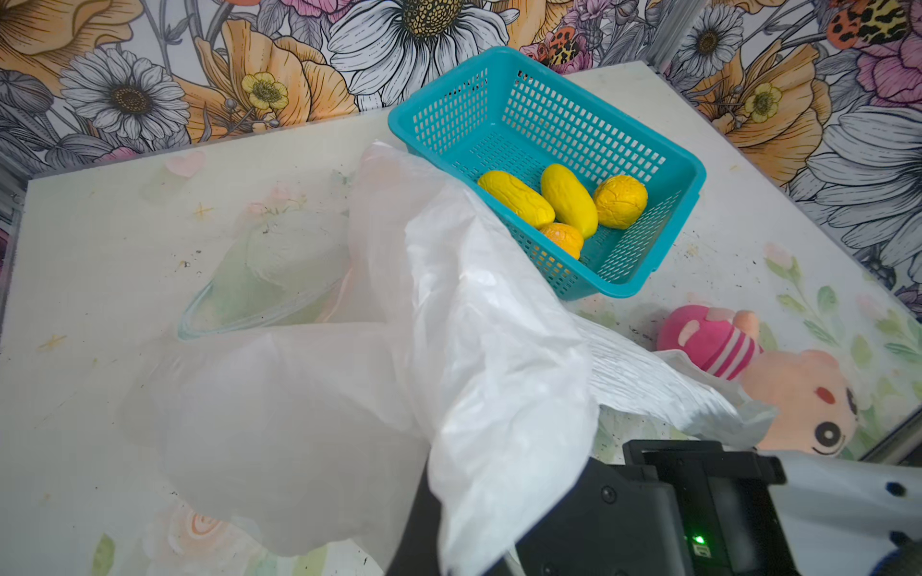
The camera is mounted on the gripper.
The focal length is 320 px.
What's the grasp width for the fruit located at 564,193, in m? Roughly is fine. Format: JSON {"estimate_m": 0.05}
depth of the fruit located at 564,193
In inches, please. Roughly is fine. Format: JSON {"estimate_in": 18}
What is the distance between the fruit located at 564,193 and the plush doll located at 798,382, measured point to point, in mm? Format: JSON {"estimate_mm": 310}
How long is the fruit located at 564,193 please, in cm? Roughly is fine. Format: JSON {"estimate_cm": 12}
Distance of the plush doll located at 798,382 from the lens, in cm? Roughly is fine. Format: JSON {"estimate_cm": 32}
